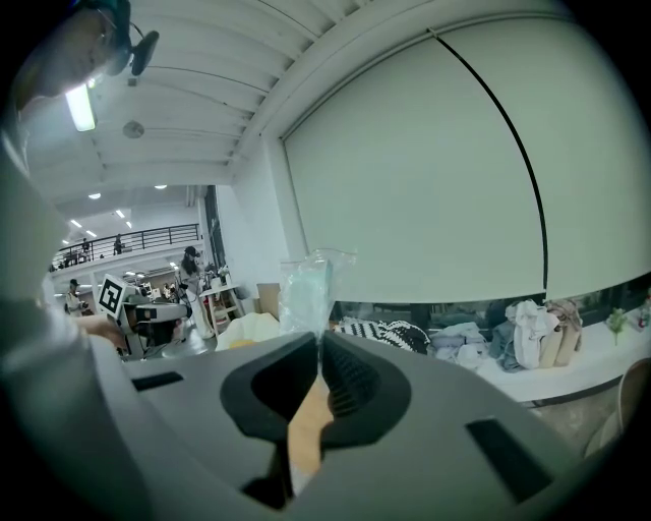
the surface at (254, 303) depth value:
2.3 m.
nearest to cam (the surface at (234, 299)|the surface at (343, 293)):
The surface at (343, 293).
distance between the surface at (343, 293) and the surface at (221, 150):
2.5 m.
the surface at (259, 215) depth estimate:
1.7 m.
